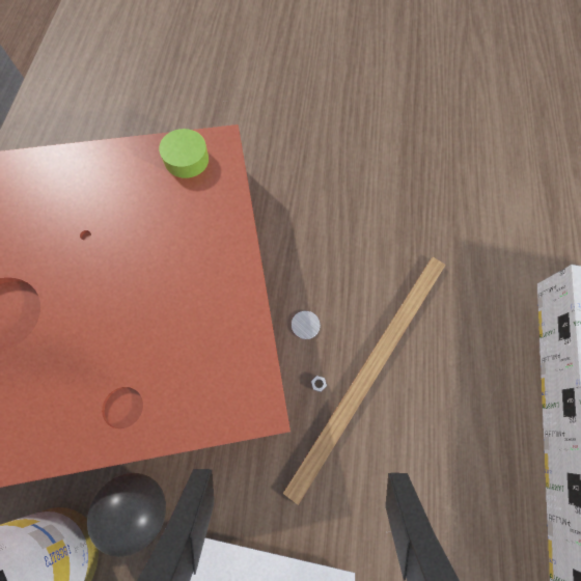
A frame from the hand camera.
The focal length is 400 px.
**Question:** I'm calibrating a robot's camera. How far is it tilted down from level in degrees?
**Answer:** 70°.

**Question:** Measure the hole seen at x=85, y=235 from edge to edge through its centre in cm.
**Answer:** 0.7 centimetres.

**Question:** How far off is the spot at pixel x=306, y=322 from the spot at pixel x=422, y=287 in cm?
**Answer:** 9.5 centimetres.

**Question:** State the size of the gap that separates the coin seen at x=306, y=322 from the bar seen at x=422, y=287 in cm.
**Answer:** 4.1 centimetres.

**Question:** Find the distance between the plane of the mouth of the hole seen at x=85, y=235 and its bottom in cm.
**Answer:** 0.3 centimetres.

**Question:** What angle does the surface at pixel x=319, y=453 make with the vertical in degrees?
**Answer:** 90°.

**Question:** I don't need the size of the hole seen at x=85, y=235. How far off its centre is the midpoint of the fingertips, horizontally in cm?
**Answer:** 19.5 centimetres.

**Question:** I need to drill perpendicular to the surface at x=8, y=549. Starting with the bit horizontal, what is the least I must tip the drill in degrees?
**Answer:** 0°.

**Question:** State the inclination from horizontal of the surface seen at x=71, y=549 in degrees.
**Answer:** 90°.

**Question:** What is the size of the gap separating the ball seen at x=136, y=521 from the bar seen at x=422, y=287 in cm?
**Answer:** 7.2 centimetres.

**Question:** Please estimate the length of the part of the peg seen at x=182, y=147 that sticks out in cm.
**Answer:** 1.3 centimetres.

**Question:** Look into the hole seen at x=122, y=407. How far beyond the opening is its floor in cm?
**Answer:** 0.4 centimetres.

